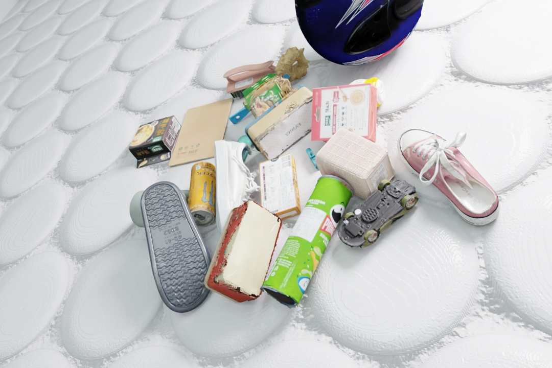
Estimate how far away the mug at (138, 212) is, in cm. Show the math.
Edges: (133, 223), (187, 190)
Real size across the line of sight ≈ 14.2 cm
Size in pixels = √((187 − 133)² + (223 − 190)²) = 63 px
Focal length ≈ 470 px
Depth = focal length × real size / size in pixels = 470 × 14.2 / 63 = 105.9 cm
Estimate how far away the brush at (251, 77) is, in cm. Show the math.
Edges: (223, 77), (275, 67)
Real size across the line of sight ≈ 13.7 cm
Size in pixels = √((275 − 223)² + (77 − 67)²) = 53 px
Depth = focal length × real size / size in pixels = 470 × 13.7 / 53 = 121.5 cm
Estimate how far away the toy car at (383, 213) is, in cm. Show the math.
Edges: (342, 242), (408, 183)
Real size across the line of sight ≈ 15.3 cm
Size in pixels = √((408 − 342)² + (242 − 183)²) = 89 px
Depth = focal length × real size / size in pixels = 470 × 15.3 / 89 = 80.8 cm
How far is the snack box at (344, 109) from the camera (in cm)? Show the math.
Edges: (311, 112), (376, 112)
Real size across the line of sight ≈ 13.2 cm
Size in pixels = 376 − 311 = 65 px
Depth = focal length × real size / size in pixels = 470 × 13.2 / 65 = 95.4 cm
